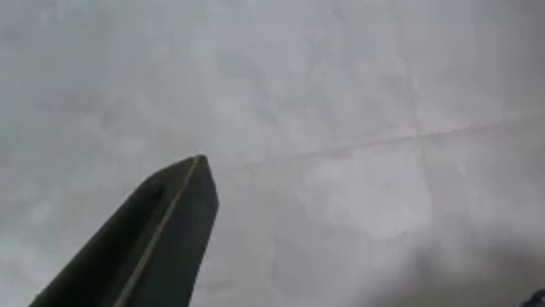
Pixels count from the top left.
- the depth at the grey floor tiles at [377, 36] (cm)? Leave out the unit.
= 78.2
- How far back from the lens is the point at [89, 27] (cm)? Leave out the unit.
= 81.5
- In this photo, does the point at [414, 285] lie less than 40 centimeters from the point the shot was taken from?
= no
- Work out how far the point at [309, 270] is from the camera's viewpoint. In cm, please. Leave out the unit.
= 74.9
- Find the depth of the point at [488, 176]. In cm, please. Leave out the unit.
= 74.2
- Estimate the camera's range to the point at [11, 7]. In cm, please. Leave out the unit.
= 82.1
